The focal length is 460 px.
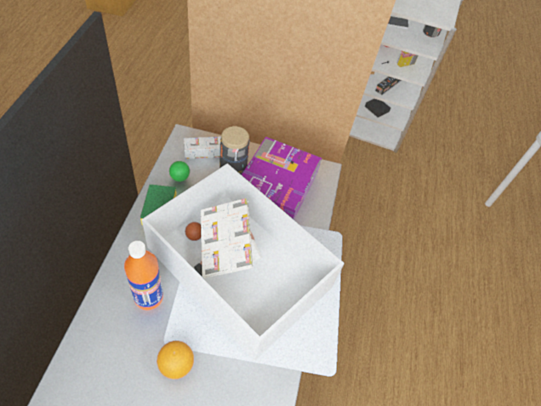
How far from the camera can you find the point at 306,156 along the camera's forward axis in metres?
1.27

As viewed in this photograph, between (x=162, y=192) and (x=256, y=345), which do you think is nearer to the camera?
(x=256, y=345)

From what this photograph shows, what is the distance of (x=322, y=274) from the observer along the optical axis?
1088 mm

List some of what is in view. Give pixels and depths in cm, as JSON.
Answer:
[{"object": "jar", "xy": [234, 148], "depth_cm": 116.3}, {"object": "bottle", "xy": [144, 277], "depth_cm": 89.8}, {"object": "ball", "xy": [179, 171], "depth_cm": 120.6}, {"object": "box", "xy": [282, 174], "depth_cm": 122.0}]

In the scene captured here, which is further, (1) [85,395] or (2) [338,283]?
(2) [338,283]

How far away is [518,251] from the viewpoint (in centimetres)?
211.9

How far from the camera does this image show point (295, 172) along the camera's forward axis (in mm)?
1230

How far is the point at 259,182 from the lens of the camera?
1.20 meters

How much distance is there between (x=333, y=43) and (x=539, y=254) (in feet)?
4.97

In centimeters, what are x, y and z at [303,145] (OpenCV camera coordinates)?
(11.1, -19.6, 156.4)

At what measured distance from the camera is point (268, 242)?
115.8 centimetres

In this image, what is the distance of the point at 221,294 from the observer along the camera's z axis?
3.470 feet

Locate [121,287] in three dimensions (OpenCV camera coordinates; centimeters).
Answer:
(-34.6, 19.6, 104.3)

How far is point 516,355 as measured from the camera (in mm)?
1814

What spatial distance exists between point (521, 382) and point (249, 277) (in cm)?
129.1

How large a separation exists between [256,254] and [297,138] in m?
0.63

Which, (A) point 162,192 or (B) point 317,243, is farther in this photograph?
(A) point 162,192

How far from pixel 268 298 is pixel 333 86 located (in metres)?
0.66
